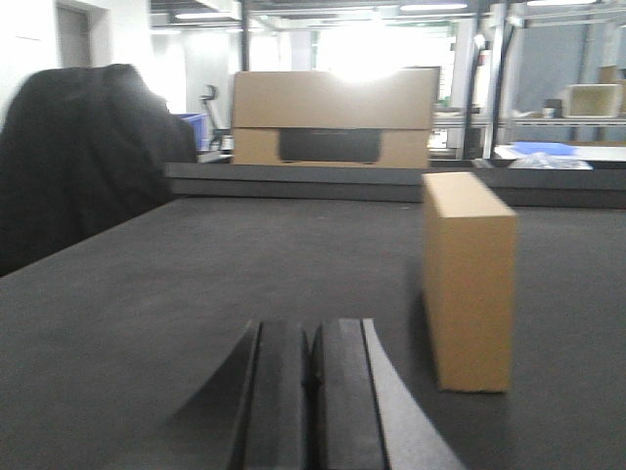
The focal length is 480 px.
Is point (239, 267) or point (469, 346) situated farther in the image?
point (239, 267)

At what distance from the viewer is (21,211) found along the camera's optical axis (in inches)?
47.61

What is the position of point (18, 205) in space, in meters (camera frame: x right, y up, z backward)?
(-0.690, 0.026, -1.207)

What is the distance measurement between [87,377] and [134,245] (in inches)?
16.40

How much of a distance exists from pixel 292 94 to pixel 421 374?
80.8 centimetres

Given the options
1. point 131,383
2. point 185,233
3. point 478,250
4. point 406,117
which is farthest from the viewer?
point 406,117

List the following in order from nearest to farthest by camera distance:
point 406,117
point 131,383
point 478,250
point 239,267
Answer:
point 478,250, point 131,383, point 239,267, point 406,117

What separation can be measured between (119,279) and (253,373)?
2.036 ft

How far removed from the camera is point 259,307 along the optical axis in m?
0.57

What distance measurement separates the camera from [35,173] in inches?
47.28

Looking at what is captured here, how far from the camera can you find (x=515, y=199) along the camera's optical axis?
1.02 m

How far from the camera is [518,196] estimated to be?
102.1cm

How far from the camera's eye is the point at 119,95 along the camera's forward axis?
119.4cm

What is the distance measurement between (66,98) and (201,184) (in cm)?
39.4

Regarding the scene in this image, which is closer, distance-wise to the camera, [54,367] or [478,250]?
[478,250]

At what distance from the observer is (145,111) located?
1227 mm

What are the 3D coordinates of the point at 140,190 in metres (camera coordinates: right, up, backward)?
(-0.388, 0.062, -1.200)

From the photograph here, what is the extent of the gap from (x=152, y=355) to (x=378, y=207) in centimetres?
68.1

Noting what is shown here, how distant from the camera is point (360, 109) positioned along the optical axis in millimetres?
1078

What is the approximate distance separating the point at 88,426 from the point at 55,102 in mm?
1034

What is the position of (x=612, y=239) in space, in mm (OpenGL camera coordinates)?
(524, -39, -798)

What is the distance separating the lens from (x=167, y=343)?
486mm

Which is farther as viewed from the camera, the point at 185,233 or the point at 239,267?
the point at 185,233
